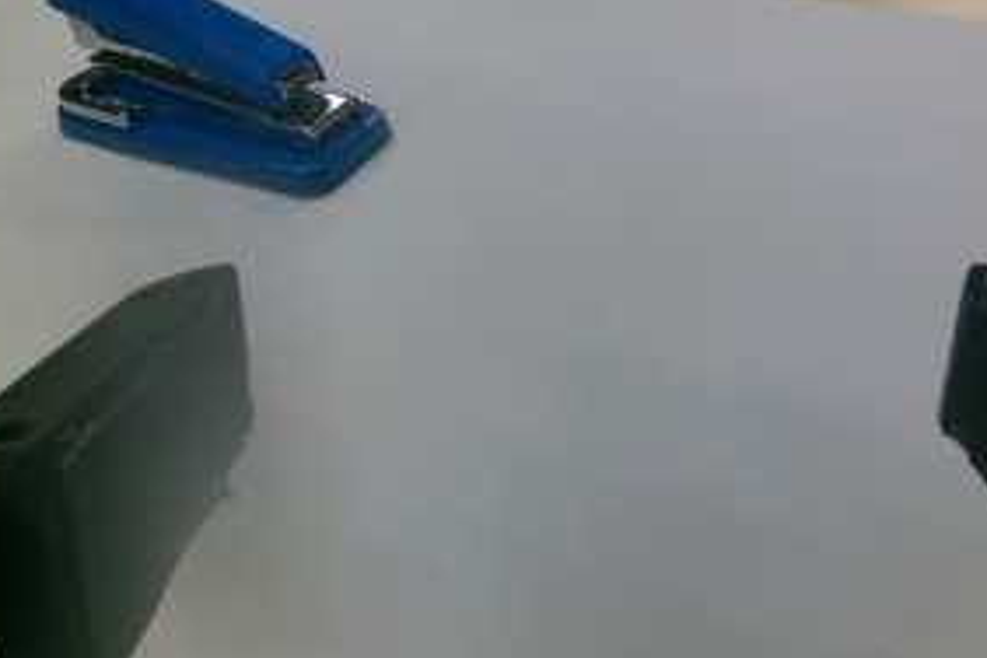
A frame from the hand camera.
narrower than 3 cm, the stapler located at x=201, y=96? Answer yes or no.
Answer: No.
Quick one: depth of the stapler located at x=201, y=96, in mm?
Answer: About 270 mm.
